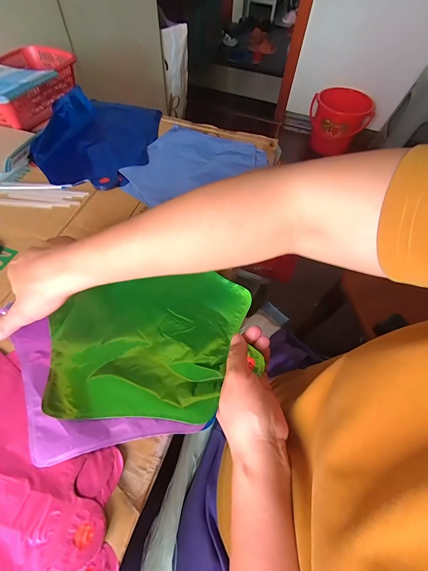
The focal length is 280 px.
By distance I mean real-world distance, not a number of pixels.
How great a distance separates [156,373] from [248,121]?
255.7cm

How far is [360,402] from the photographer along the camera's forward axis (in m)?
0.200

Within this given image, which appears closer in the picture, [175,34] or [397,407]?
[397,407]

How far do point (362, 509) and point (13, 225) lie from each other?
0.491 metres

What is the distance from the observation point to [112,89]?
3.951 ft

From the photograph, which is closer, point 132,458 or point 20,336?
point 132,458

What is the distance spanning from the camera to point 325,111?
64.49 inches

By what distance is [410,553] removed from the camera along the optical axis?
0.142m

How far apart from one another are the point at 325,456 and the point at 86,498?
0.202 meters

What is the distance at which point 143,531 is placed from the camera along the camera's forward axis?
1.586 feet

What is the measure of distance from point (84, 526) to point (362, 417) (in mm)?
233

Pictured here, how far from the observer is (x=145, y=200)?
42.9 cm

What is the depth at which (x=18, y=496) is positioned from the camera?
24.2 centimetres

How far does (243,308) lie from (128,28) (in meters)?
1.262

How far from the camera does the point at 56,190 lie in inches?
16.90

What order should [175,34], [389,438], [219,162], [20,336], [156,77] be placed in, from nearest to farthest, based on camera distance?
[389,438]
[20,336]
[219,162]
[175,34]
[156,77]

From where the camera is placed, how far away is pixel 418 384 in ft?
0.563

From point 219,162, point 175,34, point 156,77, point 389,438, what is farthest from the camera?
point 156,77

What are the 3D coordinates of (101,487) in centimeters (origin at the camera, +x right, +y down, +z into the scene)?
(-10.0, 17.7, 25.3)

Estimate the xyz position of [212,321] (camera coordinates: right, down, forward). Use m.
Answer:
(-0.003, 0.042, 0.336)

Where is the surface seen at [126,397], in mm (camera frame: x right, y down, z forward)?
(-88, 110, 283)

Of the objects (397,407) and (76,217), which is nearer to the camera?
(397,407)

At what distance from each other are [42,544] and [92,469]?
0.184ft
